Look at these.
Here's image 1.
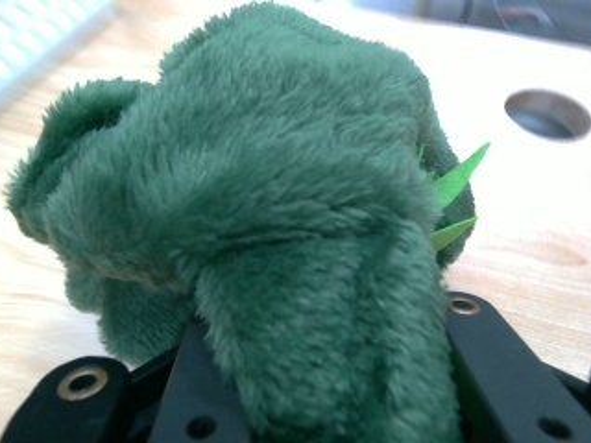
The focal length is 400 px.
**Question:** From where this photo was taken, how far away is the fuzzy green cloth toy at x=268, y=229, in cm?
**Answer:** Around 6.7 centimetres.

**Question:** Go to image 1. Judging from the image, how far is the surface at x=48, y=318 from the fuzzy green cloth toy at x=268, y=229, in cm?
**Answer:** Around 14.4 centimetres.

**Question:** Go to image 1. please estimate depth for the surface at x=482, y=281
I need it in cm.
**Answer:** Around 17.6 centimetres.

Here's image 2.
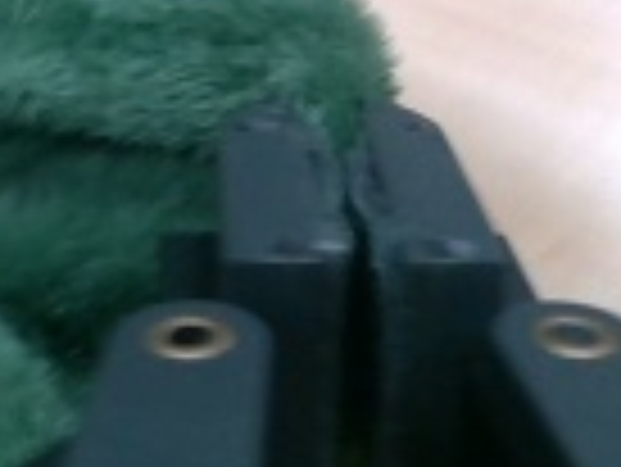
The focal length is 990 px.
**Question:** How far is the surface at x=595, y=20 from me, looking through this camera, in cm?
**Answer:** Around 26.5 centimetres.

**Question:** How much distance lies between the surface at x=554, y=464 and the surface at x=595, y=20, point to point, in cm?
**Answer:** Around 22.2 centimetres.

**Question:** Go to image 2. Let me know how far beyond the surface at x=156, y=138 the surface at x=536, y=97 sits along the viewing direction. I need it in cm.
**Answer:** Around 13.6 centimetres.

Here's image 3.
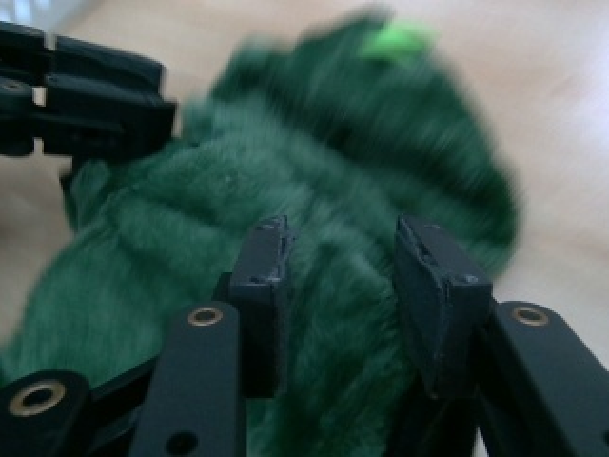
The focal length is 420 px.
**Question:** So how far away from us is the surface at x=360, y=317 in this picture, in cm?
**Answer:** Around 10.3 centimetres.

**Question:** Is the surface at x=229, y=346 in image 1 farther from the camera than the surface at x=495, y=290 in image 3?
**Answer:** No.

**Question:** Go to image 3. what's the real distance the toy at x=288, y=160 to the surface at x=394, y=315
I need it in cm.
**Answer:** Around 8.3 centimetres.

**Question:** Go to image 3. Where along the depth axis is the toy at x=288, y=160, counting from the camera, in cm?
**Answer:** Around 16.3 centimetres.

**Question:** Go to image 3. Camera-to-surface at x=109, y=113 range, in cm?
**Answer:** Around 14.3 centimetres.

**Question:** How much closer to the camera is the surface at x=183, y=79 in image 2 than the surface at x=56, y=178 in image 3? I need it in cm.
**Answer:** 8.8 centimetres.

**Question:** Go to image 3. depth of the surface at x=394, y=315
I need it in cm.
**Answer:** Around 10.2 centimetres.

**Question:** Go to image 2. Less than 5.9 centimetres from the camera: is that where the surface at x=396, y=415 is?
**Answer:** No.

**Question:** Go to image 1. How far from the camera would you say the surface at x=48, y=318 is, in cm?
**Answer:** Around 16.5 centimetres.

